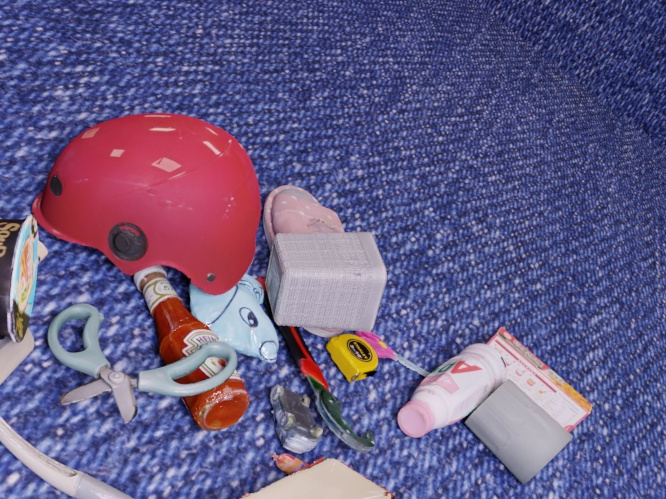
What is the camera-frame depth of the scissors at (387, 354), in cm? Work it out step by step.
Edges: (360, 330), (424, 377)
Actual span across the line of sight ~ 9.9 cm
Apparent span = sqrt((424 - 360)**2 + (377 - 330)**2) = 79 px
Focal length ~ 920 px
Depth = focal length * actual span / apparent span = 920 * 9.9 / 79 = 115.3 cm
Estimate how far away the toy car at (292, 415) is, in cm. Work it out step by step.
Edges: (278, 384), (308, 451)
Actual span across the line of sight ~ 7.5 cm
Apparent span = sqrt((308 - 278)**2 + (451 - 384)**2) = 73 px
Depth = focal length * actual span / apparent span = 920 * 7.5 / 73 = 94.5 cm
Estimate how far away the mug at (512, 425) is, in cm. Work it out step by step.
Edges: (486, 398), (548, 462)
Actual span across the line of sight ~ 11.0 cm
Apparent span = sqrt((548 - 486)**2 + (462 - 398)**2) = 89 px
Depth = focal length * actual span / apparent span = 920 * 11.0 / 89 = 113.7 cm
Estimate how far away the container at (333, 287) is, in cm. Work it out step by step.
Edges: (265, 280), (386, 280)
Actual span across the line of sight ~ 13.6 cm
Apparent span = 386 - 265 = 121 px
Depth = focal length * actual span / apparent span = 920 * 13.6 / 121 = 103.4 cm
